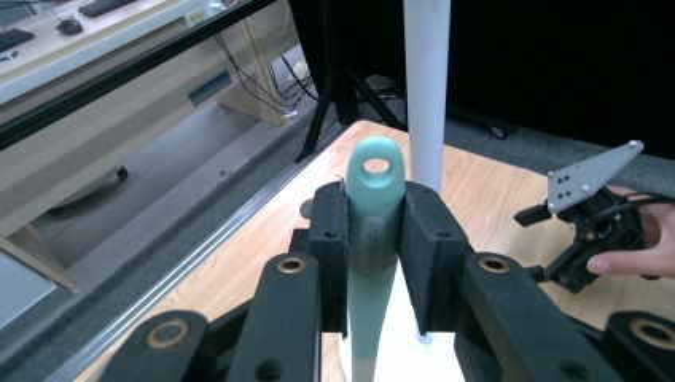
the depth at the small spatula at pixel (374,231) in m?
The small spatula at pixel (374,231) sits about 0.11 m away.

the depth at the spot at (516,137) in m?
The spot at (516,137) sits about 1.54 m away.

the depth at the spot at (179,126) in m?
The spot at (179,126) sits about 2.01 m away.

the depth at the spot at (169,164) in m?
The spot at (169,164) sits about 1.78 m away.

